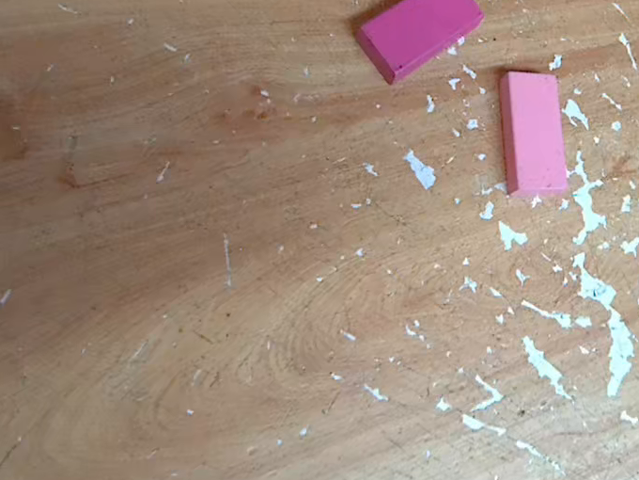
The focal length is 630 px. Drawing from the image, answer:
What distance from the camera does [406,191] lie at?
0.31 meters

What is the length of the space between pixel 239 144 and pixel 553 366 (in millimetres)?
178

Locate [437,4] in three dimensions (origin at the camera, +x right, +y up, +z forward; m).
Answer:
(0.057, 0.112, 0.312)

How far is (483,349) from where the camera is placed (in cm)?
30.4

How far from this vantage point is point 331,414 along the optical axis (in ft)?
0.97

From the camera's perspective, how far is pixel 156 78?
30.8 centimetres

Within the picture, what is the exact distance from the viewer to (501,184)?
0.32 meters

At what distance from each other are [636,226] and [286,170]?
0.19m

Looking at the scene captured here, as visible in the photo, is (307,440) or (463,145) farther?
(463,145)

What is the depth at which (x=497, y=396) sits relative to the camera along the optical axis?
302 mm

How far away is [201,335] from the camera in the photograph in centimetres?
29.5

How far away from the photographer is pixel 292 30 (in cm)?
31.7

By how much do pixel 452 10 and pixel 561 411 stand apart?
7.79 inches

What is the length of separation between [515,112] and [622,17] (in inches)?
4.24

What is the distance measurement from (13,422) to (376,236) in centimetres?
14.3

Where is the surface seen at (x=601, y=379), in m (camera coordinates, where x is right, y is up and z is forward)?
(0.142, -0.070, 0.307)

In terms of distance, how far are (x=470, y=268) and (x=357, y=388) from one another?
0.237ft

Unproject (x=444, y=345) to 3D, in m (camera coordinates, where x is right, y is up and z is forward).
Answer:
(0.059, -0.047, 0.303)

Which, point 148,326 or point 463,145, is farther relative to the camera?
point 463,145

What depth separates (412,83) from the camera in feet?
1.05

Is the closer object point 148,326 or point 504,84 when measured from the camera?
point 148,326
